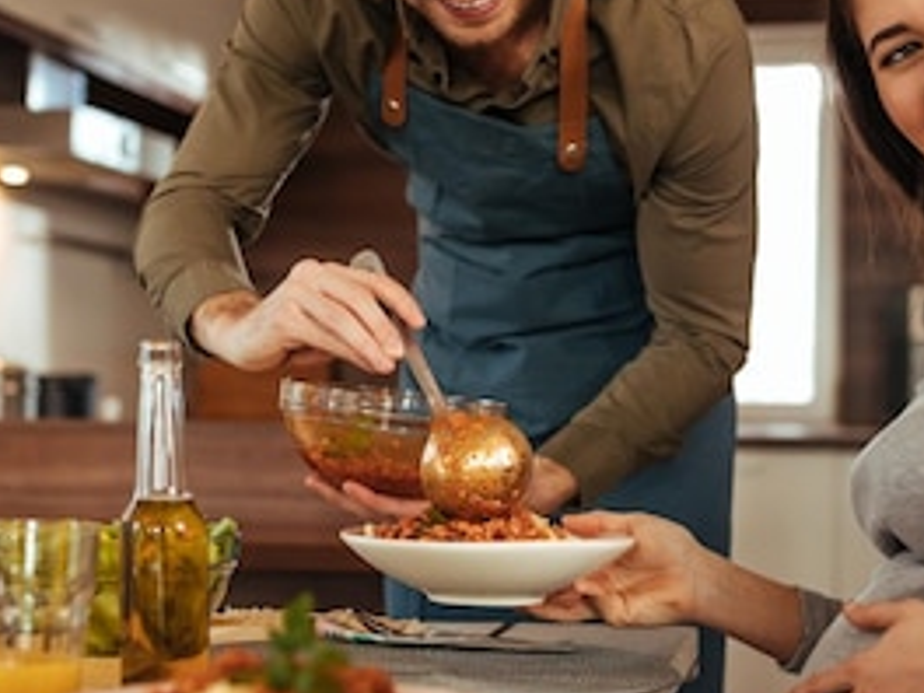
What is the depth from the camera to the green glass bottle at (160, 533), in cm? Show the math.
Edges: (164, 341), (162, 680)
Real size across the view ~ 23.2 cm
Size in the image = sqrt((164 - 162)**2 + (680 - 341)**2) = 339 px
Focal length ~ 2050 px
Depth = focal length * real size / size in the image = 2050 * 23.2 / 339 = 140.3 cm
